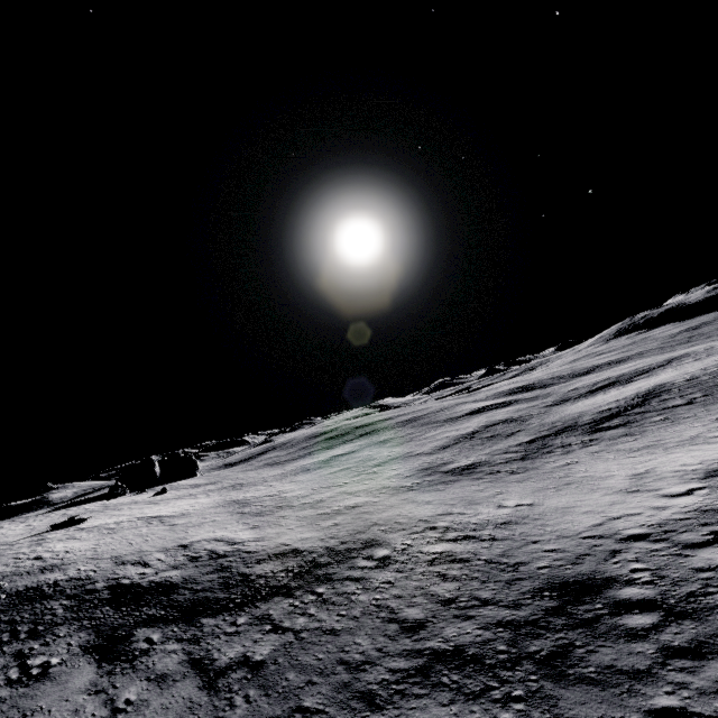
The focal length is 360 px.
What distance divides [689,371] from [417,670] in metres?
48.3

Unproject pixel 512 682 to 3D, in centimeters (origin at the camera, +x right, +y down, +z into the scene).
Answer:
(461, 975, 1081)

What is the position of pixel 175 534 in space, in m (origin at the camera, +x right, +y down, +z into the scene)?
(-16.72, 16.00, 32.72)

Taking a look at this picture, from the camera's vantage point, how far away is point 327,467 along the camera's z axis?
59.5m

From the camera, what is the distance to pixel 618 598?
12562mm

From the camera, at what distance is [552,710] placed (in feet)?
31.5

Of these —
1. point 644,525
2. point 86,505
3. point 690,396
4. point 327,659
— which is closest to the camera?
point 327,659

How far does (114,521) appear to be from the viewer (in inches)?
1677

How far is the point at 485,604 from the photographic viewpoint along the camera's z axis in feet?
47.7

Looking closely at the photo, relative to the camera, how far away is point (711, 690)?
8.73 metres

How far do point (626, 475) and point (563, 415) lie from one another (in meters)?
22.8

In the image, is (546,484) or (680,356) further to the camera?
(680,356)

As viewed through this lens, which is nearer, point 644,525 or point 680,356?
point 644,525

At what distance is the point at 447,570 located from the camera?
17.7 metres

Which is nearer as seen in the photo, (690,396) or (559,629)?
(559,629)

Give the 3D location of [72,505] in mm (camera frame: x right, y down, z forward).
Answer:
(-50726, 25909, 63531)

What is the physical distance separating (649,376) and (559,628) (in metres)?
50.5

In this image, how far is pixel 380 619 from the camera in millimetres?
15508

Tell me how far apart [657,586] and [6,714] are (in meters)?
25.8

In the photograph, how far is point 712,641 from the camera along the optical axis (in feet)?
32.6

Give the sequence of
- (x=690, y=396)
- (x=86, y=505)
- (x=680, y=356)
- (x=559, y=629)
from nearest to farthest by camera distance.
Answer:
(x=559, y=629)
(x=690, y=396)
(x=680, y=356)
(x=86, y=505)

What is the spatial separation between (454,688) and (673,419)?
30.3 m

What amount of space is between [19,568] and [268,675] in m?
26.5
